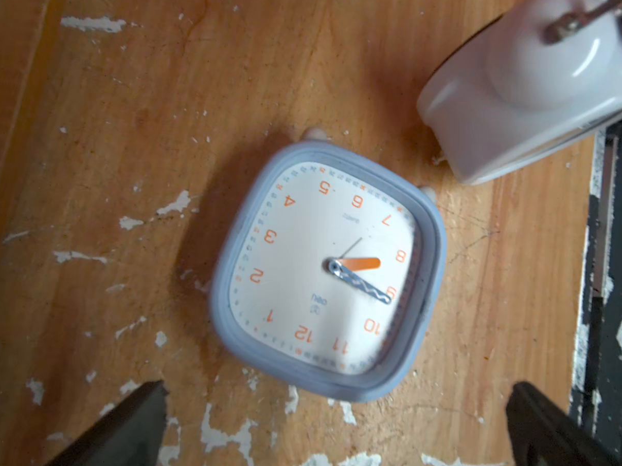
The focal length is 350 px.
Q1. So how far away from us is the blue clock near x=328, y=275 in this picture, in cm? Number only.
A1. 15.7

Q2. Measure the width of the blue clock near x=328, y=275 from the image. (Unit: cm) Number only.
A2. 9.5

